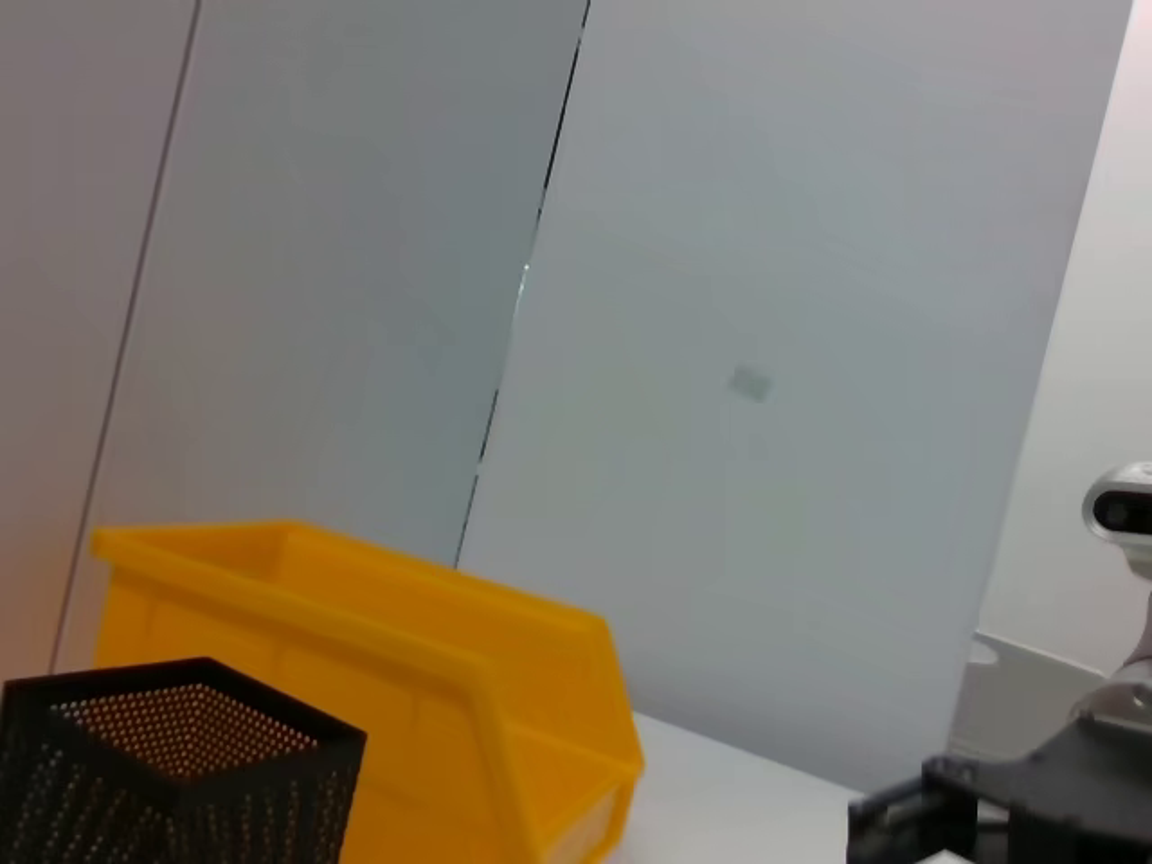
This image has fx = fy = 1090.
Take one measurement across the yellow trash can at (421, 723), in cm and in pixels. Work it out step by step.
Real size ≈ 24.0 cm
Opposite edges: (103, 625), (633, 789)
Size in the image = √((633 - 103)² + (789 - 625)²) = 555 px
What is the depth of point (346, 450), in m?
0.719
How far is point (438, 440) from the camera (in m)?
0.831
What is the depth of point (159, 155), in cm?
51.9
